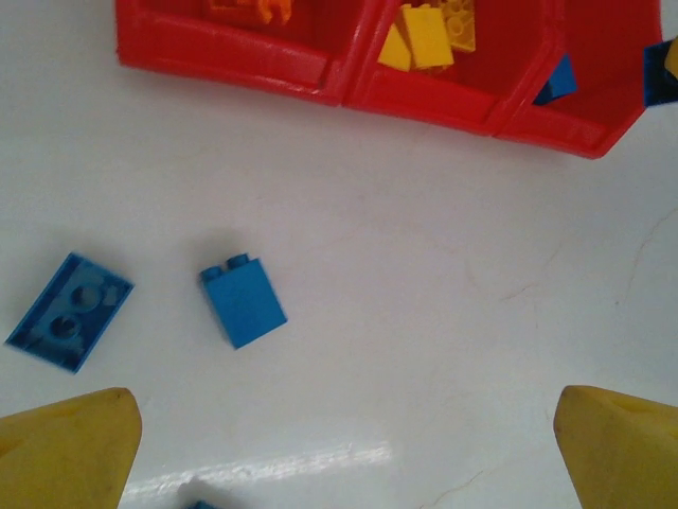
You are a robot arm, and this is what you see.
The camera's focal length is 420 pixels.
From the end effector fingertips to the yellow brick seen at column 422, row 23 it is 26.0 centimeters.
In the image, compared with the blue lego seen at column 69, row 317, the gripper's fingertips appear lower.
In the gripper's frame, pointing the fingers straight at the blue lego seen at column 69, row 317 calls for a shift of 12.7 centimeters to the left and 3.7 centimeters down.
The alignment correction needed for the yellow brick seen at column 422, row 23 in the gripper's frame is 5.0 centimeters to the right and 9.0 centimeters up.
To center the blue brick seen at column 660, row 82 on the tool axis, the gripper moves 16.4 centimeters to the right and 5.9 centimeters up.
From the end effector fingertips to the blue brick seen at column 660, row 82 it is 24.0 centimeters.
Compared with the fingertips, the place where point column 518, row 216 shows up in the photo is higher.
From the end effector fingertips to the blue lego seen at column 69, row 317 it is 15.9 centimeters.
